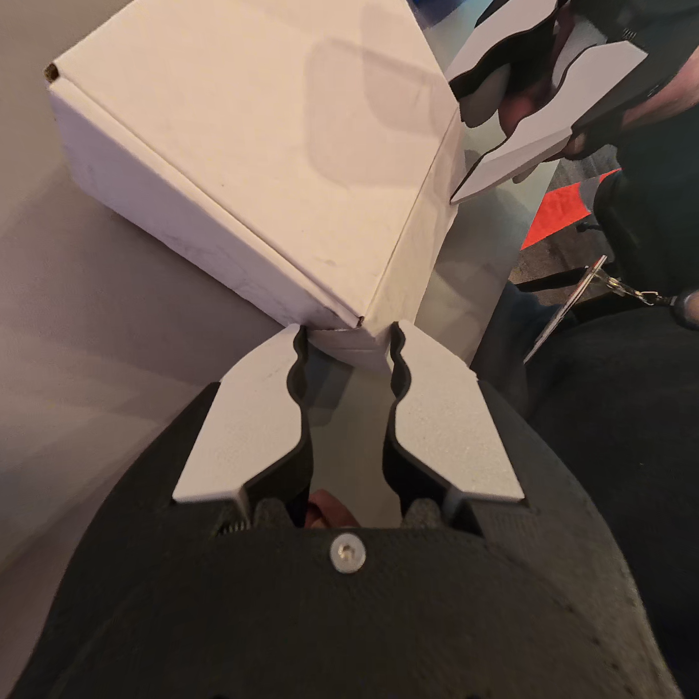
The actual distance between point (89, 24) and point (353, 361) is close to 187 mm.
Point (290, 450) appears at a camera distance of 70 mm.
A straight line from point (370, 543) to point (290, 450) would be 28 mm long.
